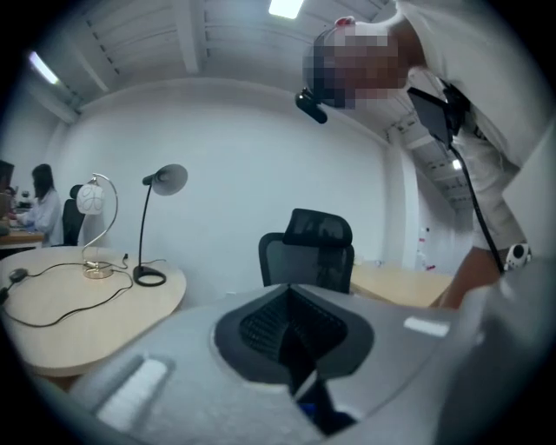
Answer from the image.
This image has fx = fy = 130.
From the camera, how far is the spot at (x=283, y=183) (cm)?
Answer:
The spot at (x=283, y=183) sits 102.7 centimetres from the camera.
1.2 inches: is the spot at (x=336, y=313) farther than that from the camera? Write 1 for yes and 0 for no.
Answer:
1
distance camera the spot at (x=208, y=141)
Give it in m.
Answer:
The camera is separated from the spot at (x=208, y=141) by 0.890 metres.
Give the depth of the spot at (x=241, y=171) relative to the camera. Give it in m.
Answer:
Seen from the camera, the spot at (x=241, y=171) lies at a depth of 0.952 metres.
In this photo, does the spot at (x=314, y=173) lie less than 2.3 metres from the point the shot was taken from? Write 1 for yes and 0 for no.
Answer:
1
